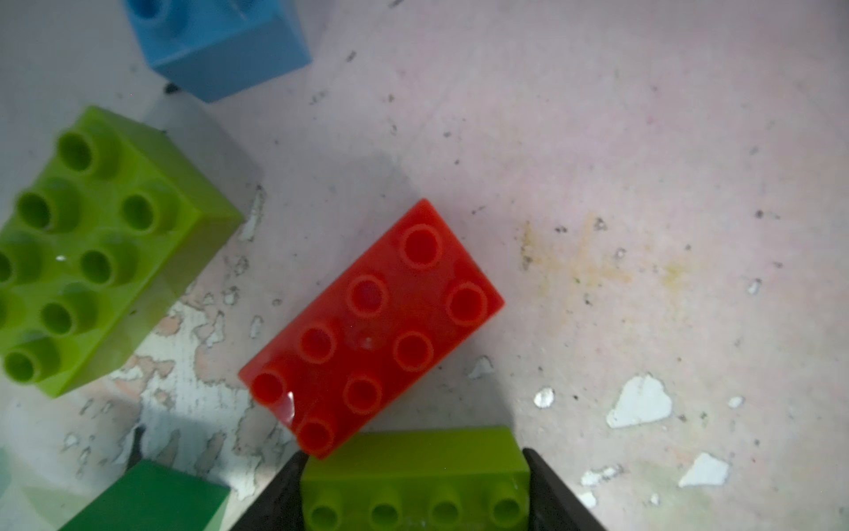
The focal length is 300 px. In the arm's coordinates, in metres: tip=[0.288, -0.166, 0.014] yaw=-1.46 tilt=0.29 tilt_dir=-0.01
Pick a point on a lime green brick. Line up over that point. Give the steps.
Lime green brick: at (414, 487)
Spot straight below the gripper: (415, 452)
Offset right in the picture ~ -0.001 m
Offset up in the picture ~ 0.004 m
Picture right, in the arm's axes = (cos(yaw), sin(yaw)) = (cos(-1.46), sin(-1.46)) = (0.111, -0.994)
Picture up, in the arm's axes = (-sin(yaw), cos(yaw)) = (0.994, 0.111)
Move = offset right * picture right + offset up * picture up = -0.001 * (0.111, -0.994) + 0.004 * (0.994, 0.111) = (0.004, 0.001) m
Goal = tip + move = (0.288, -0.166) + (0.004, 0.001) = (0.292, -0.165) m
Length of the move = sqrt(0.004**2 + 0.001**2) = 0.004 m
Lined up before the move (within 0.02 m)? 0.004 < 0.02, so yes
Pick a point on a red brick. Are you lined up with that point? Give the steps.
Red brick: at (372, 330)
Spot straight below the gripper: (415, 452)
Offset right in the picture ~ -0.010 m
Offset up in the picture ~ 0.043 m
Picture right, in the arm's axes = (cos(yaw), sin(yaw)) = (cos(-1.46), sin(-1.46)) = (0.111, -0.994)
Picture up, in the arm's axes = (-sin(yaw), cos(yaw)) = (0.994, 0.111)
Move = offset right * picture right + offset up * picture up = -0.010 * (0.111, -0.994) + 0.043 * (0.994, 0.111) = (0.042, 0.015) m
Goal = tip + move = (0.288, -0.166) + (0.042, 0.015) = (0.330, -0.151) m
Length of the move = sqrt(0.042**2 + 0.015**2) = 0.045 m
Lined up (within 0.02 m)? 0.045 >= 0.02, so no
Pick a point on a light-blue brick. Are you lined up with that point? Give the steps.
Light-blue brick: at (219, 40)
Spot straight below the gripper: (415, 452)
Offset right in the picture ~ -0.040 m
Offset up in the picture ~ 0.102 m
Picture right, in the arm's axes = (cos(yaw), sin(yaw)) = (cos(-1.46), sin(-1.46)) = (0.111, -0.994)
Picture up, in the arm's axes = (-sin(yaw), cos(yaw)) = (0.994, 0.111)
Move = offset right * picture right + offset up * picture up = -0.040 * (0.111, -0.994) + 0.102 * (0.994, 0.111) = (0.097, 0.051) m
Goal = tip + move = (0.288, -0.166) + (0.097, 0.051) = (0.385, -0.115) m
Length of the move = sqrt(0.097**2 + 0.051**2) = 0.110 m
Lined up (within 0.02 m)? 0.110 >= 0.02, so no
